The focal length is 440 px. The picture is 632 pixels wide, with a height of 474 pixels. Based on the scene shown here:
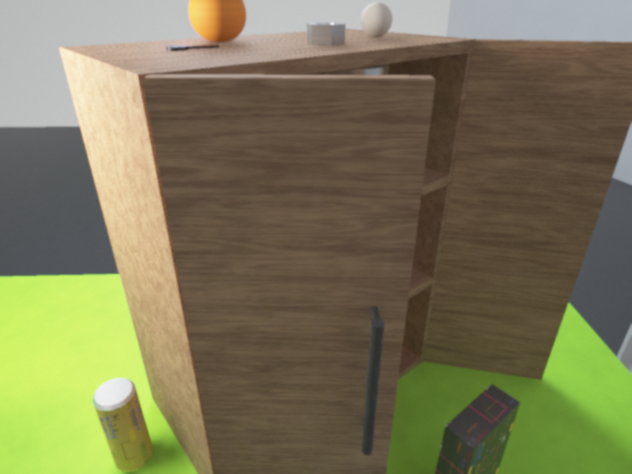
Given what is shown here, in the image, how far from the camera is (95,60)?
0.377m

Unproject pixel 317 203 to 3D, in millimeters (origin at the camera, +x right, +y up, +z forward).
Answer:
(1, 26, 342)

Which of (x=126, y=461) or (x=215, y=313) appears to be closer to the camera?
(x=215, y=313)

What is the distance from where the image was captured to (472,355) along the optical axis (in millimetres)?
763

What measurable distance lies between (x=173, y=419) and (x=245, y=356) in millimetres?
288

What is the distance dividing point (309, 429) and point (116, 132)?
0.355 m

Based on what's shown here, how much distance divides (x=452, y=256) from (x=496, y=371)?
247 millimetres

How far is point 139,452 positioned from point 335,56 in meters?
0.568

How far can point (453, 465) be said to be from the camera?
50.0 centimetres

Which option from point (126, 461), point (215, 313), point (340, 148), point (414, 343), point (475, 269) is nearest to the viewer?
point (340, 148)

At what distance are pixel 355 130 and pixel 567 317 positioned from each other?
806mm

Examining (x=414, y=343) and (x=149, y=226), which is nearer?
(x=149, y=226)

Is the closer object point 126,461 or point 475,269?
point 126,461

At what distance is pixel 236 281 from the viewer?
1.247 feet

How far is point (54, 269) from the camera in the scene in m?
2.340

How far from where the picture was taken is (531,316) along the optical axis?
70.0cm

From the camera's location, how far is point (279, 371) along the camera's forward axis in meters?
0.431

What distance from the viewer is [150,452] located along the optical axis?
0.627 metres

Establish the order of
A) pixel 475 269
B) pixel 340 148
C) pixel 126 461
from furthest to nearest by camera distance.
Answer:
1. pixel 475 269
2. pixel 126 461
3. pixel 340 148

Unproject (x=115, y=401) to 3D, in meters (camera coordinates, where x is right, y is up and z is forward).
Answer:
(-0.255, -0.208, 0.556)

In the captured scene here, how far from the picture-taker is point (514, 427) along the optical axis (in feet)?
2.221

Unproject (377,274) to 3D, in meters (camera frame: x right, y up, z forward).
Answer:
(0.052, -0.031, 0.372)

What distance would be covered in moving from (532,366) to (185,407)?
569 mm
